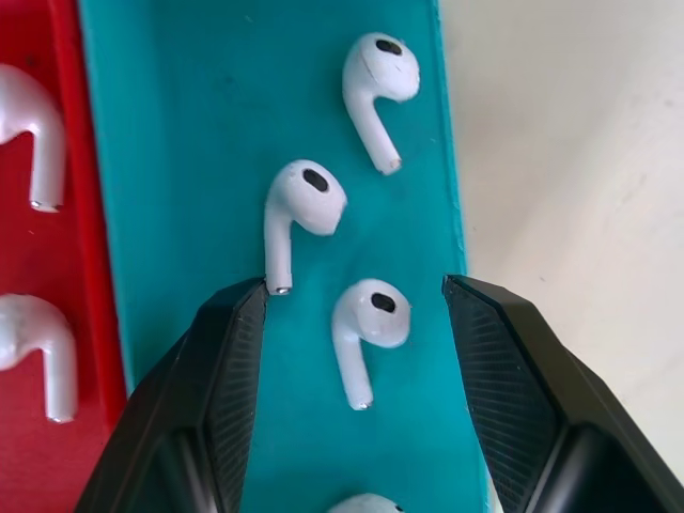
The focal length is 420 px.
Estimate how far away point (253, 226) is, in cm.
11.1
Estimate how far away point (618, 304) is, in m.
0.12
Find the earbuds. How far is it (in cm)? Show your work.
Pixel: (363, 326)
Edge pixels: (341, 376), (390, 286)
Apparent size = sqrt((390 - 341)**2 + (376 - 286)**2) = 102 px
Physical size ~ 2.7 cm
Depth = focal length * physical size / apparent size = 420 * 2.7 / 102 = 11.1 cm
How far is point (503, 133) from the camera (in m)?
0.12
